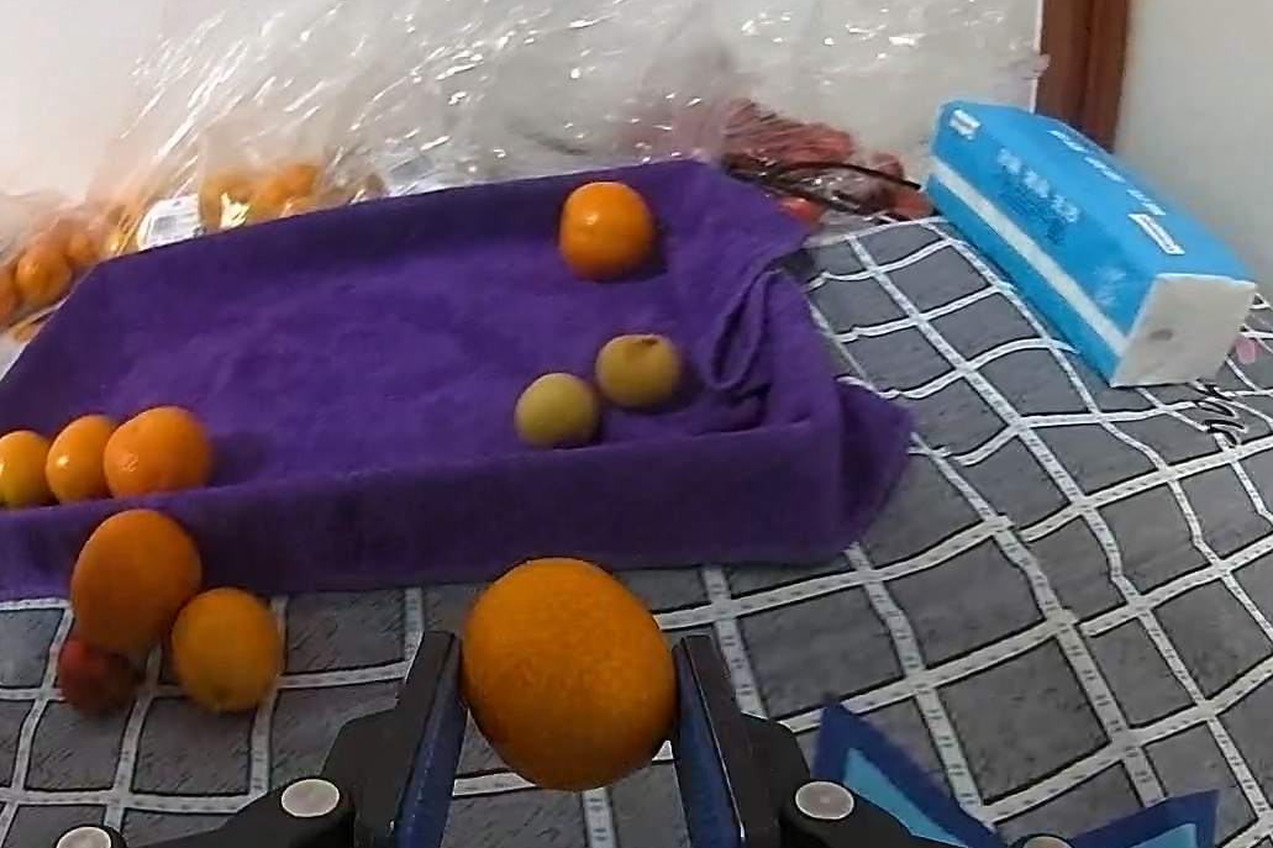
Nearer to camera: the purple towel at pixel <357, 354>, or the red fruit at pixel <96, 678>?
The red fruit
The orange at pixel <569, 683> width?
Approximately 3 cm
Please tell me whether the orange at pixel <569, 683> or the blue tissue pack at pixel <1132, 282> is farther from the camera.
The blue tissue pack
